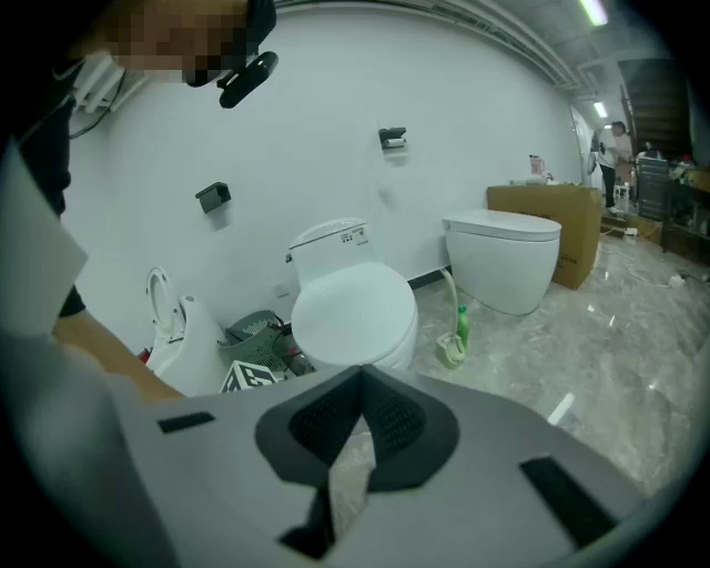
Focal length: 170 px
Depth-wise, the toilet at (356, 317) or the point at (300, 388): which comes first?
Answer: The point at (300, 388).
Which one is less deep in the scene, the point at (384, 194) or the point at (324, 233)?
Answer: The point at (324, 233).
Guess how far the point at (449, 271) is from the lens. No need to be exact.
Answer: About 1288 mm.
The point at (486, 273) and the point at (225, 290): which one is nearer to the camera?
Answer: The point at (486, 273).
